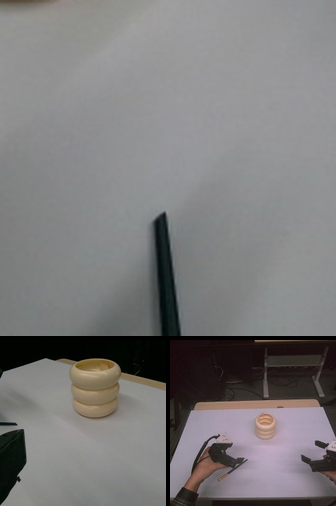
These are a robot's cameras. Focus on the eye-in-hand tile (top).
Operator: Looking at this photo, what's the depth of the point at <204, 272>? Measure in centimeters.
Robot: approximately 18.2 centimeters
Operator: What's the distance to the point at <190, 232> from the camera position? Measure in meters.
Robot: approximately 0.189 meters
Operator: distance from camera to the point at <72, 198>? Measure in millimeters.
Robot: approximately 187 millimeters
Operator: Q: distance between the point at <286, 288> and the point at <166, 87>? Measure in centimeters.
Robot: approximately 10.5 centimeters
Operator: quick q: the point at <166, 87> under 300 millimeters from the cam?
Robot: yes
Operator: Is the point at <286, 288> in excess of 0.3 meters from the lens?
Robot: no
